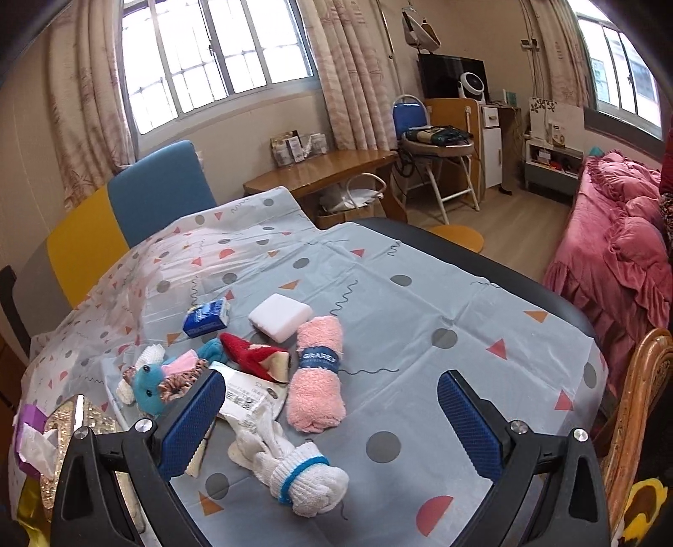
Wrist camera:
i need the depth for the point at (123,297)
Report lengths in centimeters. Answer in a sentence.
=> The point at (123,297) appears at a camera distance of 54.5 cm.
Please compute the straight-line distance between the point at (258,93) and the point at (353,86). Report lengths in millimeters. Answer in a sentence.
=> The direct distance between the point at (258,93) and the point at (353,86) works out to 493 mm.
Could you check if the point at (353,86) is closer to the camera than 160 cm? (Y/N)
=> Y.
